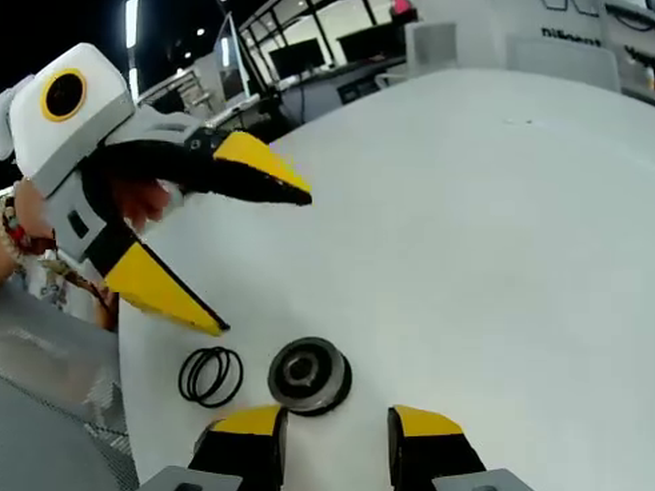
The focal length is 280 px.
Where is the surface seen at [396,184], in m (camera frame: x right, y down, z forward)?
(0.070, -0.063, 0.277)

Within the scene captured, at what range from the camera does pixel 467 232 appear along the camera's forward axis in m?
0.19

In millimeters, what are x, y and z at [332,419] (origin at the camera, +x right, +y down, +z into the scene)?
(2, 88, 123)

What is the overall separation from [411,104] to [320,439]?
23.23 inches

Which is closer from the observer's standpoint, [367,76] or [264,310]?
[264,310]

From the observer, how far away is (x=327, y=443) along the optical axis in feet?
0.37

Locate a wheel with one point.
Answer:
(310, 374)

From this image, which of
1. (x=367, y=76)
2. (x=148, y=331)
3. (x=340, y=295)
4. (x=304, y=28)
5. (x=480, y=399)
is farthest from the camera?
(x=304, y=28)

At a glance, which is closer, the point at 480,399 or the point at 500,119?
the point at 480,399

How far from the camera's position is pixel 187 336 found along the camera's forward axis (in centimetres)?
20.9

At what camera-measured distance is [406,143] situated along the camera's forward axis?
1.162 feet

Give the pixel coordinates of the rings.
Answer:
[210, 376]

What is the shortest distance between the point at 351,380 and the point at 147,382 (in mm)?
178

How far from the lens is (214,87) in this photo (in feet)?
13.03

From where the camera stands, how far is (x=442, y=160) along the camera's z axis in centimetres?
28.8

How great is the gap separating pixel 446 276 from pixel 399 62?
7.630 feet

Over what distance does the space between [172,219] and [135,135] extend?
411 millimetres

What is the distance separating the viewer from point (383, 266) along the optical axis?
196mm

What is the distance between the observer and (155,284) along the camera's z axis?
0.314ft
